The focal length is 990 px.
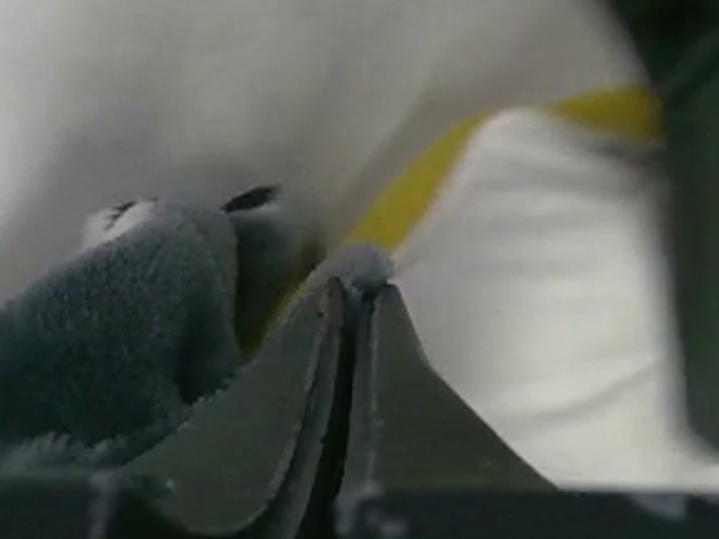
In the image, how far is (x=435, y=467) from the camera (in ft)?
0.265

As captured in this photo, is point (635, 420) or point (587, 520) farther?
point (635, 420)

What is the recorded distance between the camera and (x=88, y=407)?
0.172 m

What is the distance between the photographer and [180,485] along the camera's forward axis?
77 mm

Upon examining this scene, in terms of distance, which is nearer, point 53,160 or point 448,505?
point 448,505

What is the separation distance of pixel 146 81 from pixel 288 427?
131 millimetres

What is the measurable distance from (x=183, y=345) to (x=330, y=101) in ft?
0.217

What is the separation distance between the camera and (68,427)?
172mm

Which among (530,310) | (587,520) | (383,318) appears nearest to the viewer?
(587,520)

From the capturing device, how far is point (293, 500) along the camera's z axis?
7.3 centimetres

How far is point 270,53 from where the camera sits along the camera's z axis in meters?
0.210

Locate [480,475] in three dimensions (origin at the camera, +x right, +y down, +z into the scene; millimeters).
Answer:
(10, 16, 79)

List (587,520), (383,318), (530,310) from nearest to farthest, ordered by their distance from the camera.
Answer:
(587,520) < (383,318) < (530,310)

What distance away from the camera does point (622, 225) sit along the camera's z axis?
0.187 metres

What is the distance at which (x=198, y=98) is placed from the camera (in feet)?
0.680

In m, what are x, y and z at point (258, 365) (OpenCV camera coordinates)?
(-0.011, 0.010, 0.108)

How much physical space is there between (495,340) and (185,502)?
115mm

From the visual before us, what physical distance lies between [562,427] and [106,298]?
85mm

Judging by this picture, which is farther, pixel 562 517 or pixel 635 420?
pixel 635 420

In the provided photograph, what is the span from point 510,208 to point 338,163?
4.5 cm

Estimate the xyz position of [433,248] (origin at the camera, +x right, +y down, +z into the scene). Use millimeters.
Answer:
(14, -4, 186)

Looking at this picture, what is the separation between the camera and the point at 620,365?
0.607 feet

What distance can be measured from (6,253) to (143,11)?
0.057 metres
